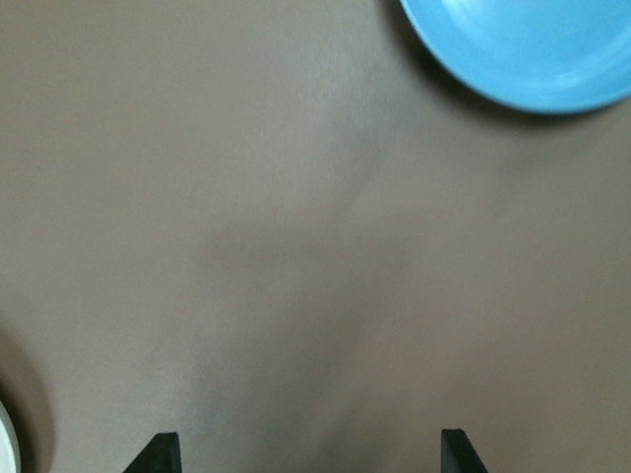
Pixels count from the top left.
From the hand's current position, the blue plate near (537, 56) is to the right.
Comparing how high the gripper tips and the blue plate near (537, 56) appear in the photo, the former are lower.
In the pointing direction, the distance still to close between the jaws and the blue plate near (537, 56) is 11.9 cm.
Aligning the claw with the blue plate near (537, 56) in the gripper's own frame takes 13.0 cm to the right and 17.9 cm up.
